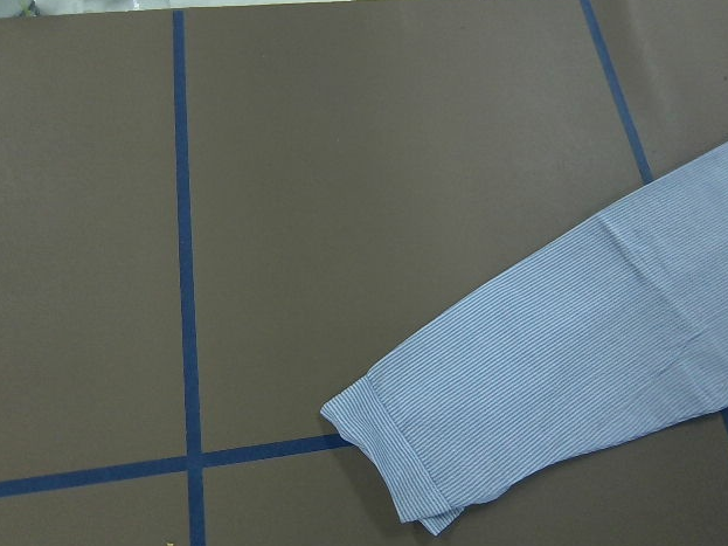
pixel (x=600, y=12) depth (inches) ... 21.5
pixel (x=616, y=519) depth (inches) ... 15.2
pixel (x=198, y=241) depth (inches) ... 17.0
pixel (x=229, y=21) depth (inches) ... 19.9
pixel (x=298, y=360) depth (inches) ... 16.0
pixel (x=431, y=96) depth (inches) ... 19.5
